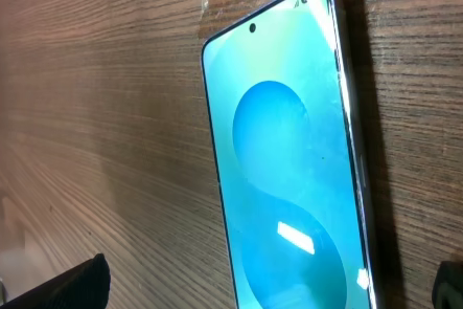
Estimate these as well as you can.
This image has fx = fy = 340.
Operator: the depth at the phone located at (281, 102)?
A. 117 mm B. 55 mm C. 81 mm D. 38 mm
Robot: A. 117 mm
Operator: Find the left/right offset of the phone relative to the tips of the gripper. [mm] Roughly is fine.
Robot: 3 mm right
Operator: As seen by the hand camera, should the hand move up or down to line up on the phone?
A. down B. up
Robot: B. up
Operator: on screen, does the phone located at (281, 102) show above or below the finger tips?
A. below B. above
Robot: B. above
